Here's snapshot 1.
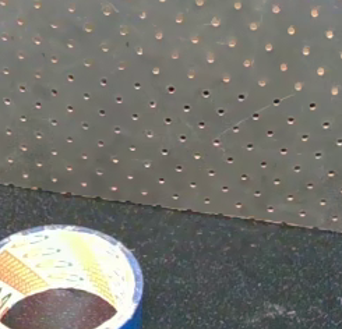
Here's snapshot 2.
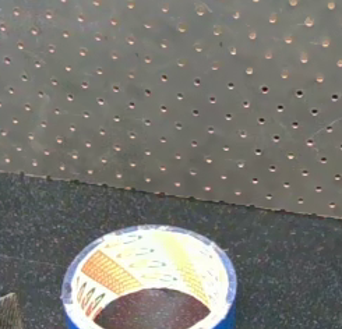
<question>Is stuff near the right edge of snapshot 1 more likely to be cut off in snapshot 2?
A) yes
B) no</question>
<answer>A</answer>
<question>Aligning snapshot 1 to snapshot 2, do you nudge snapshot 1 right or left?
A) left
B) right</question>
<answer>B</answer>
